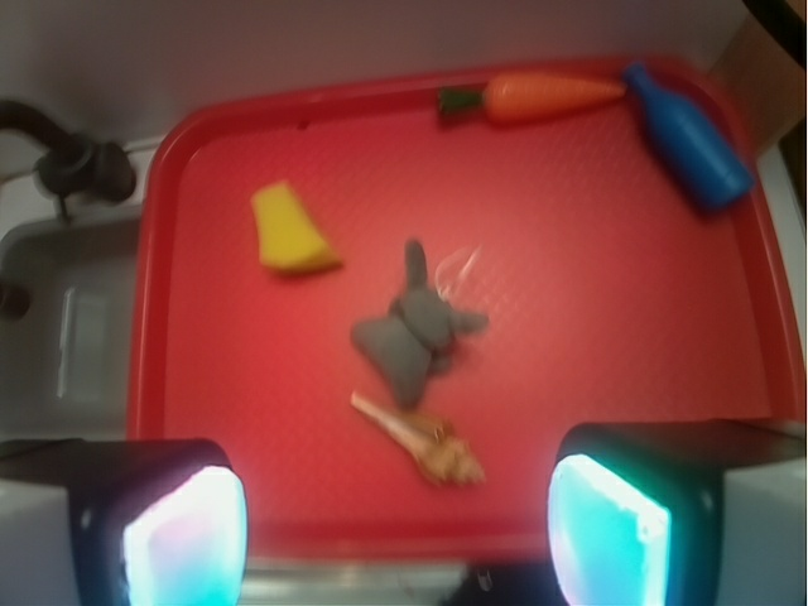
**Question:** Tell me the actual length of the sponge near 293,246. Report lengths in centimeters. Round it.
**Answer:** It measures roughly 6 centimeters.

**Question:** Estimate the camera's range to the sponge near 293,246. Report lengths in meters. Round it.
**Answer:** The sponge near 293,246 sits about 0.25 meters away.

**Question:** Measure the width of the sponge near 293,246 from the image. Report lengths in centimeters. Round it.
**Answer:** 4 centimeters wide.

